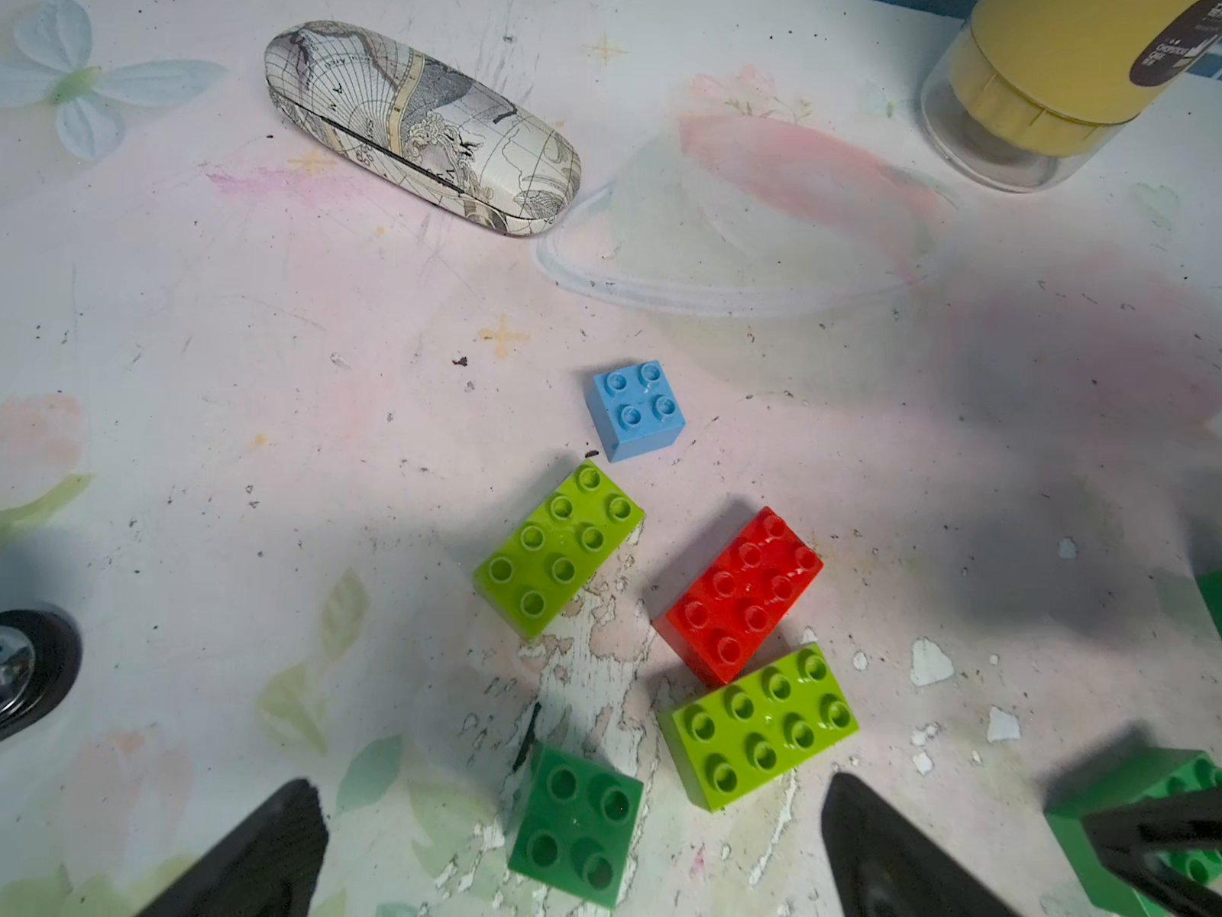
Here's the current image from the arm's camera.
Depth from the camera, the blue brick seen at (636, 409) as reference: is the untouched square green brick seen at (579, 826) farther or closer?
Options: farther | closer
closer
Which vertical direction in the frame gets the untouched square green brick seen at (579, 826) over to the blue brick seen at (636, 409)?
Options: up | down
up
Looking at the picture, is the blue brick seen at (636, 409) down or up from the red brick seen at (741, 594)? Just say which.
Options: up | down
up
